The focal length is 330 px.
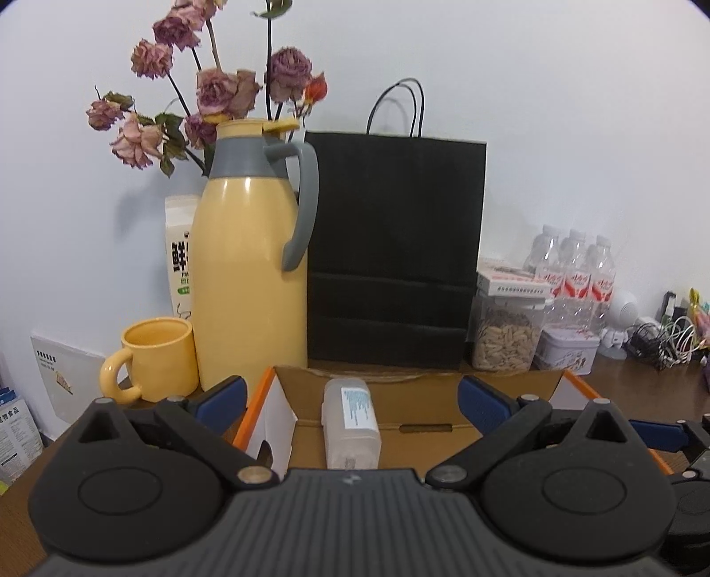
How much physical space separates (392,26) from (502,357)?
58.6 centimetres

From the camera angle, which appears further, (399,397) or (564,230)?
(564,230)

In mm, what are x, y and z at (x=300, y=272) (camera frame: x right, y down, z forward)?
(-56, -26, 349)

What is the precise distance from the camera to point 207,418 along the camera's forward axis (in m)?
0.101

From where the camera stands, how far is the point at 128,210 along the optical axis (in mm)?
568

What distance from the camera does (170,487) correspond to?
0.161 feet

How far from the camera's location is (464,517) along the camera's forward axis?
1.82 inches

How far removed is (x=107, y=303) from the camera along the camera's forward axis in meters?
0.632

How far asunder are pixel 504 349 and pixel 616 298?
0.300 metres

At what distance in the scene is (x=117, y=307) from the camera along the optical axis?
632 millimetres

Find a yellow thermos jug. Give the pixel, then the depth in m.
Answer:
(249, 275), 0.313 m

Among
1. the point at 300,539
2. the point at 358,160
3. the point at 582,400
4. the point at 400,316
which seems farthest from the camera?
the point at 400,316

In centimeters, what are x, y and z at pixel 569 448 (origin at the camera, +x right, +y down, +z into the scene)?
(5.0, 3.5, 5.9)

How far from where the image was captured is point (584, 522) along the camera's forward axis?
37 millimetres

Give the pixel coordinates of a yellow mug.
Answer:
(155, 360)

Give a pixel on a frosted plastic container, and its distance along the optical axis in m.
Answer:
(351,424), 0.242 m

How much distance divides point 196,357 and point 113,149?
284 millimetres

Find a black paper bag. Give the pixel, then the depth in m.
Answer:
(393, 249), 0.444 m

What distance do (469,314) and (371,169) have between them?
0.797 feet

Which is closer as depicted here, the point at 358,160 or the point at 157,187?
the point at 358,160

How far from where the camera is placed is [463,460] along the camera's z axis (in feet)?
0.213
